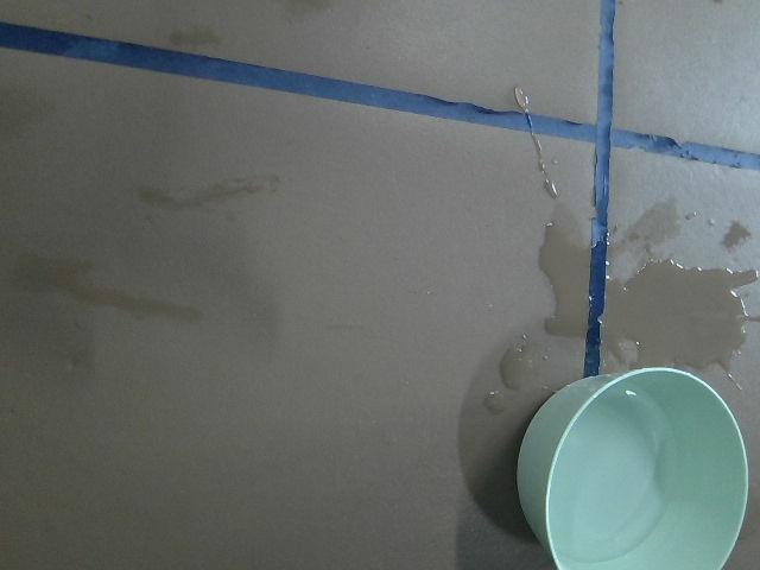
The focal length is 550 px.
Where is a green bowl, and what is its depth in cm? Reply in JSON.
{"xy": [632, 463], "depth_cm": 30.2}
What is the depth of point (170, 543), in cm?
24.1
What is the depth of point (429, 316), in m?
0.28
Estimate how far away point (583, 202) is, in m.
0.30
